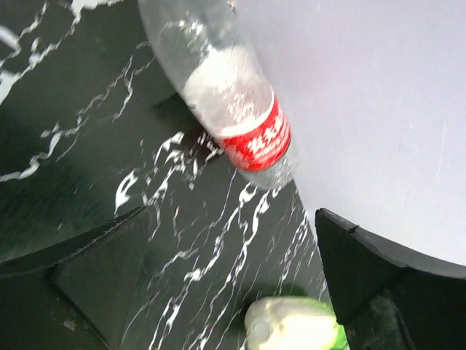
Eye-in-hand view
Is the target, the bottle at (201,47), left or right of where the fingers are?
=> Left
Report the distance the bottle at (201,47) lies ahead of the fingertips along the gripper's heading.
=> 4.2 in
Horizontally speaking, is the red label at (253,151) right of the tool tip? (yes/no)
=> Yes
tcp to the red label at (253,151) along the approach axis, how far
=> 3.5 in
